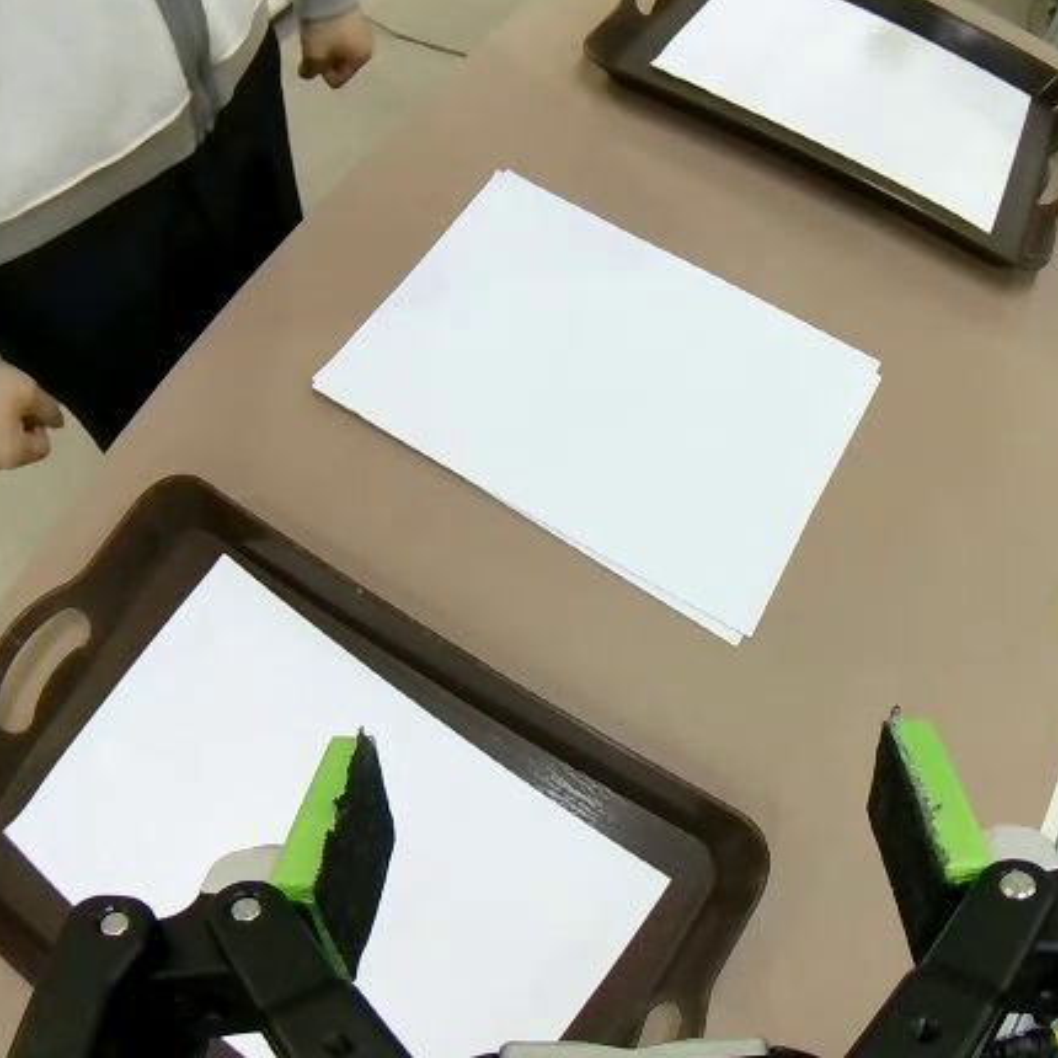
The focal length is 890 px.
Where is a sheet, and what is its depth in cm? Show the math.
Location: (643, 407)
Edge pixels: (417, 267), (813, 506)
Span in pixels = √((813 - 417)² + (506 - 267)²) = 463 px
Real span ≈ 29.4 cm
Distance from the camera = focal length · real span / span in pixels = 890 · 29.4 / 463 = 56.5 cm
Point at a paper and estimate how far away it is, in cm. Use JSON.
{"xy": [795, 55], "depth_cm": 68.6}
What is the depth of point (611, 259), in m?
0.58
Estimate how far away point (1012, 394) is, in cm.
57.2
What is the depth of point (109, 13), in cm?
44.2
